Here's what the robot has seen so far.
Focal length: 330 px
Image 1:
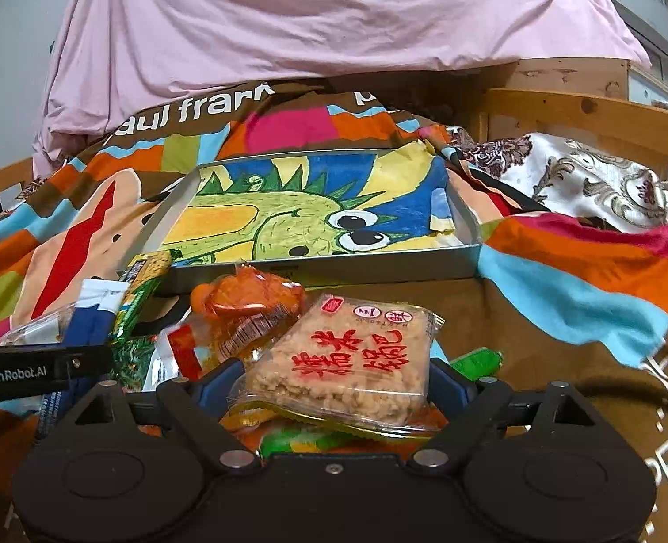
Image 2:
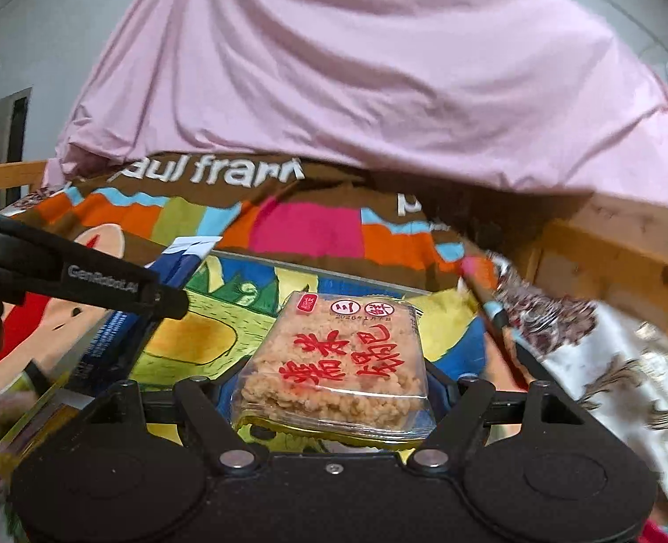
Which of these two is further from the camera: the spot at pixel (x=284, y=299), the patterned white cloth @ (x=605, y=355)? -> the spot at pixel (x=284, y=299)
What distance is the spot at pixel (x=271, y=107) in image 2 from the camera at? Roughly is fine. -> ~58 cm
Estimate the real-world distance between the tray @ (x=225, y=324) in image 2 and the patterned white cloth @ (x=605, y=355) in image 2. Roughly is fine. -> ~38 cm
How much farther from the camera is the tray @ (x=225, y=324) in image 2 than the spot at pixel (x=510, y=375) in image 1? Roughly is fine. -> 17 cm
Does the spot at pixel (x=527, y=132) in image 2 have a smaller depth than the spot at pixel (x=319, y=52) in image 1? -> yes
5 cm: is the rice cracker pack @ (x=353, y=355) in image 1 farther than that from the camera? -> yes
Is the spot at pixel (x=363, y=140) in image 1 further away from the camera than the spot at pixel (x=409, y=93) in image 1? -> no
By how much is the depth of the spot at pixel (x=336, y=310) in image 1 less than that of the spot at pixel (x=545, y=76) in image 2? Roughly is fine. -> 26 cm
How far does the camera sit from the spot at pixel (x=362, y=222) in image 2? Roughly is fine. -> ~46 cm
